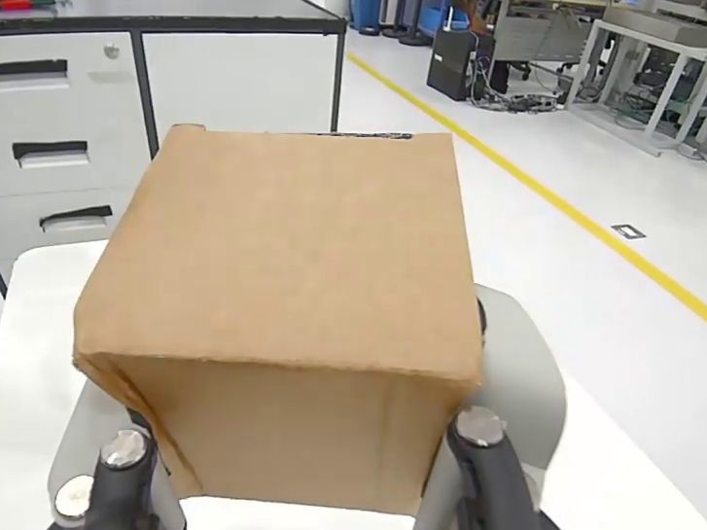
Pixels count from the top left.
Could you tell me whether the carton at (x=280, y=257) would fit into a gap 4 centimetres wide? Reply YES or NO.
NO.

